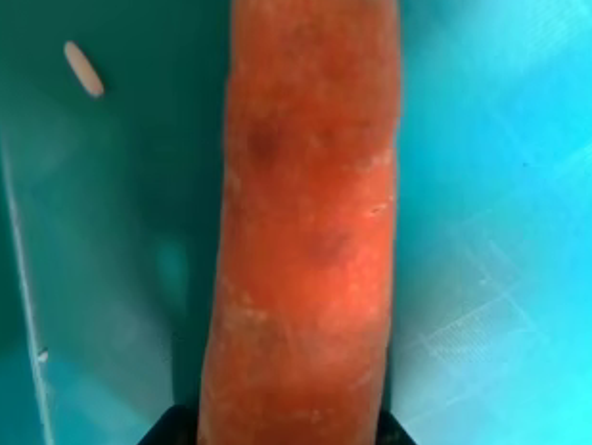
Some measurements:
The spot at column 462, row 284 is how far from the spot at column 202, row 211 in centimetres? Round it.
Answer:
4 centimetres
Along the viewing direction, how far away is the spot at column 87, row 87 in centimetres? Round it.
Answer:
7 centimetres
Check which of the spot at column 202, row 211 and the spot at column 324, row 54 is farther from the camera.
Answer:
the spot at column 202, row 211
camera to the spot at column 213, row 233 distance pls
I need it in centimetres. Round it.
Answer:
8 centimetres
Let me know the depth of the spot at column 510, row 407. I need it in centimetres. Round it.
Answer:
10 centimetres
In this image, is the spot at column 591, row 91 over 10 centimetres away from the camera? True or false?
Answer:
false
